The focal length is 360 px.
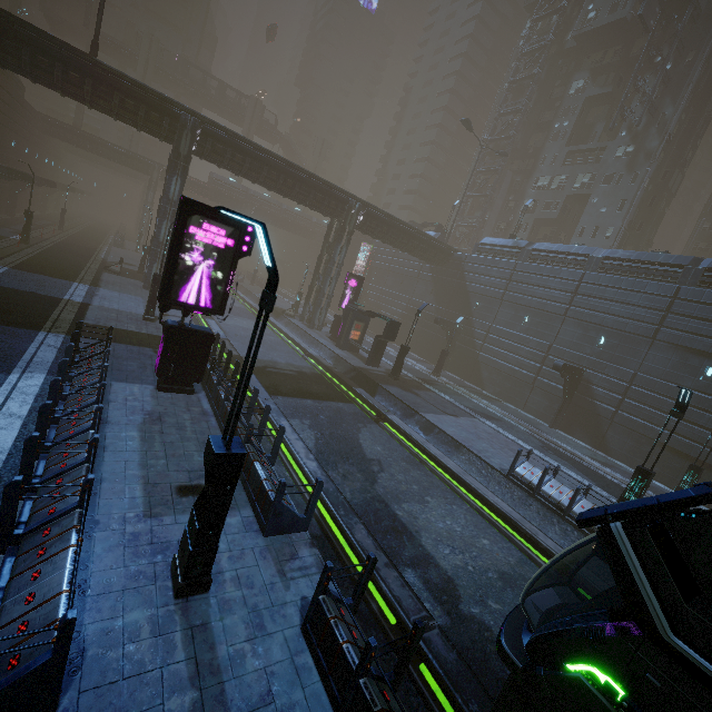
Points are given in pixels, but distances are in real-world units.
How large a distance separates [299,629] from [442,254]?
3739 cm

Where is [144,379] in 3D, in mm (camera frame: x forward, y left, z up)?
(12008, 7148, -807)

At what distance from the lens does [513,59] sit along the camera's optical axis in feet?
178

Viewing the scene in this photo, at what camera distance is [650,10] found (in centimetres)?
3559

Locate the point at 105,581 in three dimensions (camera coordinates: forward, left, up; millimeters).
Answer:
(5312, 3744, -3362)

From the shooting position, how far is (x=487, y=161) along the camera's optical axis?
5169 cm

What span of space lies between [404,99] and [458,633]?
9111cm

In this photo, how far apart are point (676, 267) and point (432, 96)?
208ft

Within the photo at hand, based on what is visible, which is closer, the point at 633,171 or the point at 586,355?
the point at 586,355

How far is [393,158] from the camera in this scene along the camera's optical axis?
75.3 metres

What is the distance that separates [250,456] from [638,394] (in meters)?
25.9

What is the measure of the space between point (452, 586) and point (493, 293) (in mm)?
29122

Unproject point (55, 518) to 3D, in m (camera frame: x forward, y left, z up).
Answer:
(5.34, 4.51, -2.44)

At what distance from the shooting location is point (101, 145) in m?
47.2

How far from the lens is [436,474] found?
589 inches

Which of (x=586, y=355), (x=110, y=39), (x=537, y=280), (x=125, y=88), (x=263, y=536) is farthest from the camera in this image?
(x=110, y=39)

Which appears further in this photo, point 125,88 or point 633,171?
point 633,171

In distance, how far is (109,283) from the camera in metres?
23.8

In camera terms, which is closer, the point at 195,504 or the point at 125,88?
the point at 195,504

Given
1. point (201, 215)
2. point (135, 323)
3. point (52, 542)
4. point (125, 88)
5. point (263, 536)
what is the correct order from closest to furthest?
point (52, 542) → point (263, 536) → point (201, 215) → point (135, 323) → point (125, 88)

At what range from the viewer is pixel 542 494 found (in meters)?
13.6

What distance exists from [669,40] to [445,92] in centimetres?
3597

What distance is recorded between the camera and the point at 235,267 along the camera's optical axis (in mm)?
11523
